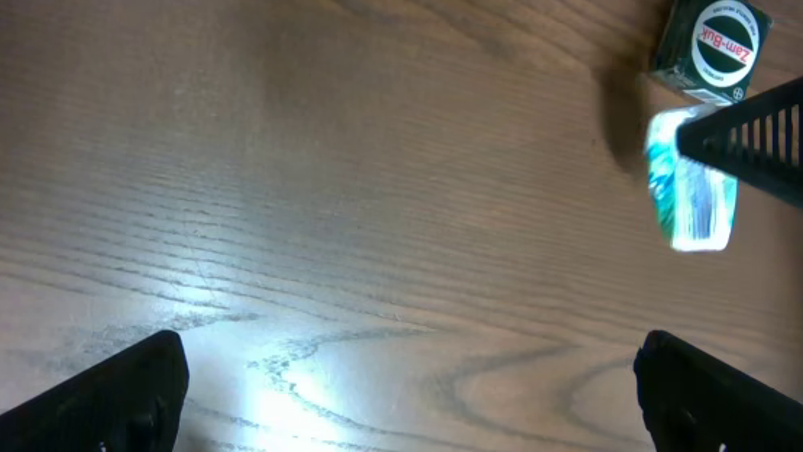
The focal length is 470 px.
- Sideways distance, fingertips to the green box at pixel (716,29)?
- 20.4 centimetres to the right.
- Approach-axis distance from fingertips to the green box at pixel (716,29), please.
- 25.2 centimetres.
